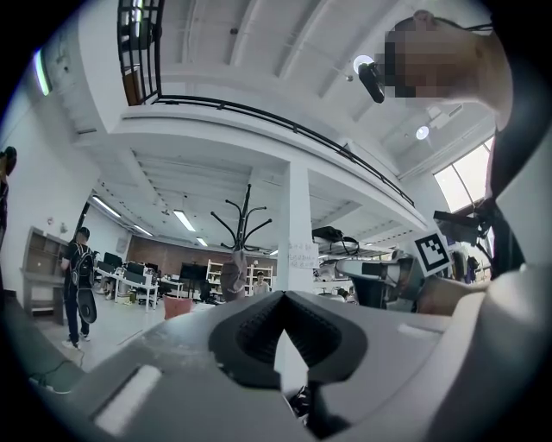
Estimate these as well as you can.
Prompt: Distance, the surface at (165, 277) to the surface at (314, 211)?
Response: 547.0 cm.

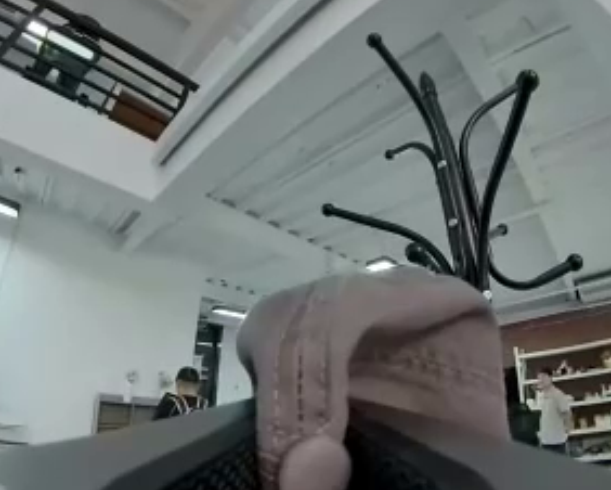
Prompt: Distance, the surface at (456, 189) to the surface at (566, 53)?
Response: 146.8 cm.

